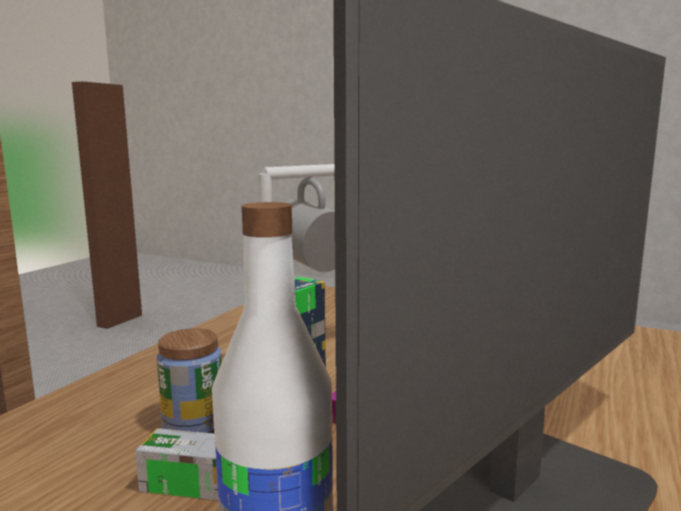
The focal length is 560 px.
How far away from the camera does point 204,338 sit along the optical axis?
2.118 ft

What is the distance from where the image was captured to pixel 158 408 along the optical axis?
0.714 metres

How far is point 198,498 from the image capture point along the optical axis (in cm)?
53.7

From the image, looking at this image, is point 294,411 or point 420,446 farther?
point 420,446

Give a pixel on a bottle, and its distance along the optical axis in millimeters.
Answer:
(271, 386), 324 millimeters

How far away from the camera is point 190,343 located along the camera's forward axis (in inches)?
24.81

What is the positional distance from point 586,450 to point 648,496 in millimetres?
81

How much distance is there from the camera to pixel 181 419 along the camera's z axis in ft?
2.074

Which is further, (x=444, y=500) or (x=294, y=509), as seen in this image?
(x=444, y=500)

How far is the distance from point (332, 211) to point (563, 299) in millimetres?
322

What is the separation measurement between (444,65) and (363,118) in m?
0.076

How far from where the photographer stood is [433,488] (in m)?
0.381

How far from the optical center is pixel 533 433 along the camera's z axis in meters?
0.524

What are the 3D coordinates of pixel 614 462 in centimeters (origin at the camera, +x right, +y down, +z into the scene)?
(28.1, 21.3, 57.5)

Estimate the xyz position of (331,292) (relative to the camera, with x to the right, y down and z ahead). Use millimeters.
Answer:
(-20, 81, 1225)

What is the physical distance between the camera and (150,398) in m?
0.741

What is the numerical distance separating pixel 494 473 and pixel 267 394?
0.986 ft

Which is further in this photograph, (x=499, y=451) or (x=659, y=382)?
(x=659, y=382)

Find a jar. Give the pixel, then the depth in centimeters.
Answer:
(188, 379), 62.2 centimeters
